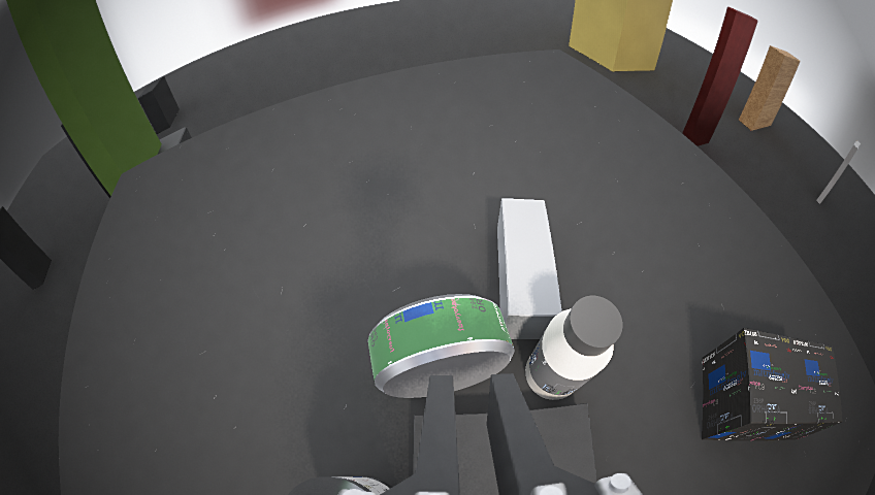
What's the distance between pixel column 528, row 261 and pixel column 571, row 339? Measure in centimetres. ~8.7 centimetres
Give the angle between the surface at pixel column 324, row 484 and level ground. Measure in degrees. ~58 degrees
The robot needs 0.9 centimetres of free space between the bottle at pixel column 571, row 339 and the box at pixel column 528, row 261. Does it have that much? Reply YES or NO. NO
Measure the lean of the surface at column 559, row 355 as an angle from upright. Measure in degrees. ~26 degrees
